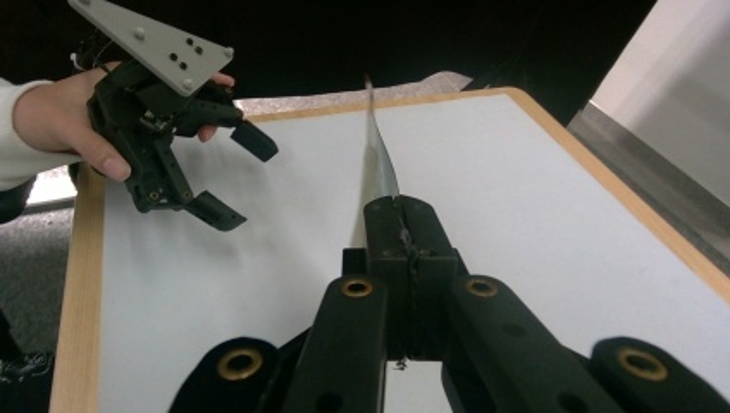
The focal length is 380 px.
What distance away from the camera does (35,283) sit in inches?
36.70

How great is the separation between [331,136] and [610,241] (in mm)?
308

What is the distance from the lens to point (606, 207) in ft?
1.323

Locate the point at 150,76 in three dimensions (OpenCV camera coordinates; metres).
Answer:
(-0.136, -0.082, 0.236)

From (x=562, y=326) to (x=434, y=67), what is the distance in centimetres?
121.6

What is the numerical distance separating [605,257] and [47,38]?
1180 millimetres

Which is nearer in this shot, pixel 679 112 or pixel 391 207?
pixel 391 207

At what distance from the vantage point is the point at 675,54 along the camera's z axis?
1361mm

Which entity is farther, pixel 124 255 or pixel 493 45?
pixel 493 45

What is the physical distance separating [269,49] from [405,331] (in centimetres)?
118.4

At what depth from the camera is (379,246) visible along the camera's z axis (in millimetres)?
87

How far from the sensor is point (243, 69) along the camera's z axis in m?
1.141

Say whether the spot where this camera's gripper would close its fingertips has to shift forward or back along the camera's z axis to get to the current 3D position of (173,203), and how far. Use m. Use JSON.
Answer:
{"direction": "forward", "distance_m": 0.151}

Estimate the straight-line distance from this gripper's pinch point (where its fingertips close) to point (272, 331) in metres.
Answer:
0.194

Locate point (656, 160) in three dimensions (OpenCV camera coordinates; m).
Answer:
(1.159, -0.179, 1.471)

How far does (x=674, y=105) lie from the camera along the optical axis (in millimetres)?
1398

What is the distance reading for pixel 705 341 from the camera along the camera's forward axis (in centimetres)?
31.2

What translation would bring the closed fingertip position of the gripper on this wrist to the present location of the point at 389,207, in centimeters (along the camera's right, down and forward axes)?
(-0.1, -0.6, 0.7)

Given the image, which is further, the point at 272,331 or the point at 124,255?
the point at 124,255

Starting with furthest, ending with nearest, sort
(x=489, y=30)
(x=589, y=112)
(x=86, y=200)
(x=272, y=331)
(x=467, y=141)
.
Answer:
(x=589, y=112) > (x=489, y=30) > (x=467, y=141) > (x=86, y=200) > (x=272, y=331)

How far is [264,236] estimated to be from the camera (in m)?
0.322

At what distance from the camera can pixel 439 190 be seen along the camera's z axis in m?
0.387

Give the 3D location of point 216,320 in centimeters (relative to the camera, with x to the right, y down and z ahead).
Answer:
(-10.7, 8.3, 26.9)

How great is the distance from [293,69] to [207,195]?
1017mm

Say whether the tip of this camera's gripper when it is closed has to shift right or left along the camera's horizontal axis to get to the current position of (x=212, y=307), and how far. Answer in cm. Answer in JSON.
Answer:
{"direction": "left", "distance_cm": 12.1}

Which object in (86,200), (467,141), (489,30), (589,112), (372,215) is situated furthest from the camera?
(589,112)
